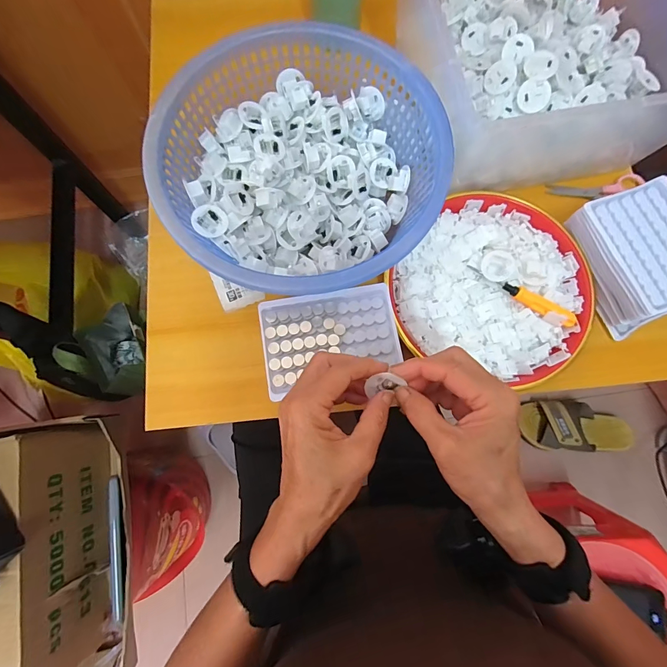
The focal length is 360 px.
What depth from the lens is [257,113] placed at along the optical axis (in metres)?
0.397

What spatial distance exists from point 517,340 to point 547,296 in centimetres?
6.3

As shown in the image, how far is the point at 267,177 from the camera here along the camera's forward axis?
36.4cm

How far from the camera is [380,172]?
0.407m

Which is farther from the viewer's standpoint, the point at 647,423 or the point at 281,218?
the point at 647,423

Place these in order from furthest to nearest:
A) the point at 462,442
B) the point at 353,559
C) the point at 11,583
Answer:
the point at 11,583, the point at 353,559, the point at 462,442

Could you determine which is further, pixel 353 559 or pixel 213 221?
pixel 213 221

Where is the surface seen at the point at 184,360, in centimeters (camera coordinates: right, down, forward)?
(-16.2, 3.0, 39.0)

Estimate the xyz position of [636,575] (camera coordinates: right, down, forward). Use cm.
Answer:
(46.3, 37.0, 54.8)

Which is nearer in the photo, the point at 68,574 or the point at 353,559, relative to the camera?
the point at 353,559

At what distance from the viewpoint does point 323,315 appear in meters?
0.351

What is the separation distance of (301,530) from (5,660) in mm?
343

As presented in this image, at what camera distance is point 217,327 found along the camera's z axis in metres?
0.401

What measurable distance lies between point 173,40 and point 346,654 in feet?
2.145

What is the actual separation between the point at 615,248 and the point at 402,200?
222 millimetres

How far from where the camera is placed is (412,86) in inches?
13.81

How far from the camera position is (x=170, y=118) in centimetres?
34.5

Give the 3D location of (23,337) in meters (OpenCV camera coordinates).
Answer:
(-0.442, 0.005, 0.513)

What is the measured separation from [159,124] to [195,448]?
720mm

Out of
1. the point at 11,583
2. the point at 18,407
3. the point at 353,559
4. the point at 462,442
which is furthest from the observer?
the point at 18,407

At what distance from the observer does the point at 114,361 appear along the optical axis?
71.1 cm

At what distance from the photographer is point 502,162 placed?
40.5cm

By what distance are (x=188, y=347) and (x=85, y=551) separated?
0.944ft
